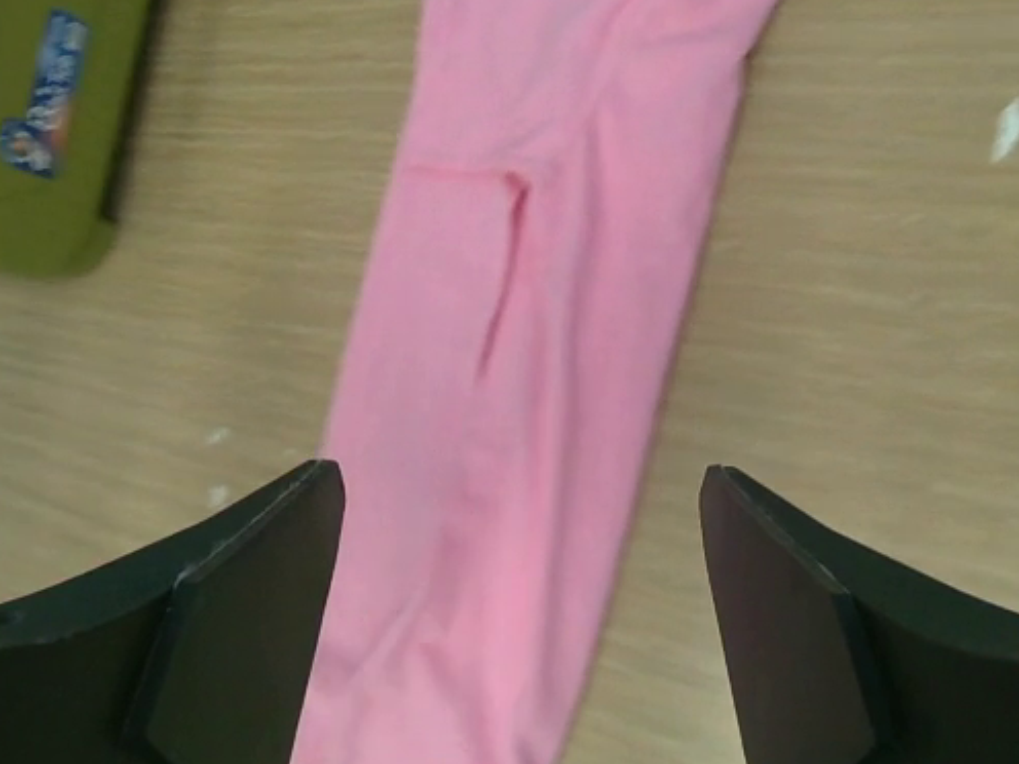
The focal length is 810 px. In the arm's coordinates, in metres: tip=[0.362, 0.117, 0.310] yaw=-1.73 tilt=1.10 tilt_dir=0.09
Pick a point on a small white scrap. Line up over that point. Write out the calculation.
Small white scrap: pixel (1013, 122)
Going straight down, the gripper lands at: (771, 502)
Offset right in the image ≈ 0.124 m
Offset up in the image ≈ 0.183 m
Image right, in the arm's axes = (cos(yaw), sin(yaw)) = (cos(-1.73), sin(-1.73)) = (-0.159, -0.987)
Image up, in the arm's axes = (-sin(yaw), cos(yaw)) = (0.987, -0.159)
Move = offset right * image right + offset up * image up = 0.124 * (-0.159, -0.987) + 0.183 * (0.987, -0.159) = (0.161, -0.151) m
Goal = tip + move = (0.362, 0.117) + (0.161, -0.151) = (0.523, -0.034) m
Length of the move = sqrt(0.161^2 + (-0.151)^2) = 0.221 m
Lined up already (within 0.02 m)? 0.221 >= 0.02, so no
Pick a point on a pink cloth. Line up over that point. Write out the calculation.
Pink cloth: pixel (594, 15)
Going straight down, the gripper lands at: (771, 502)
Offset right in the image ≈ -0.092 m
Offset up in the image ≈ 0.294 m
Image right, in the arm's axes = (cos(yaw), sin(yaw)) = (cos(-1.73), sin(-1.73)) = (-0.159, -0.987)
Image up, in the arm's axes = (-sin(yaw), cos(yaw)) = (0.987, -0.159)
Move = offset right * image right + offset up * image up = -0.092 * (-0.159, -0.987) + 0.294 * (0.987, -0.159) = (0.305, 0.044) m
Goal = tip + move = (0.362, 0.117) + (0.305, 0.044) = (0.667, 0.161) m
Length of the move = sqrt(0.305^2 + 0.044^2) = 0.308 m
Lined up already (within 0.02 m)? 0.308 >= 0.02, so no
